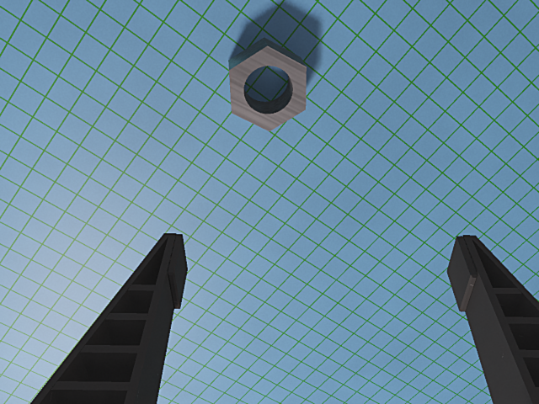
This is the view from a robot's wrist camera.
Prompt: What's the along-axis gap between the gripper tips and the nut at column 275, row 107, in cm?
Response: The nut at column 275, row 107: 10.5 centimeters.

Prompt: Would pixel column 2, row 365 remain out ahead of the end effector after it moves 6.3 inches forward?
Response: No.

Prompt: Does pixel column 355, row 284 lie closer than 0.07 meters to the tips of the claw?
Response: No.

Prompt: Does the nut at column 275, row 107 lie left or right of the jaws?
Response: I'd say left.

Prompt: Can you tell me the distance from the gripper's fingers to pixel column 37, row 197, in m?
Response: About 0.169 meters from pixel column 37, row 197.

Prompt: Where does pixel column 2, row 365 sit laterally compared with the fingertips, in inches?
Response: My estimate is 6.6 inches to the left.

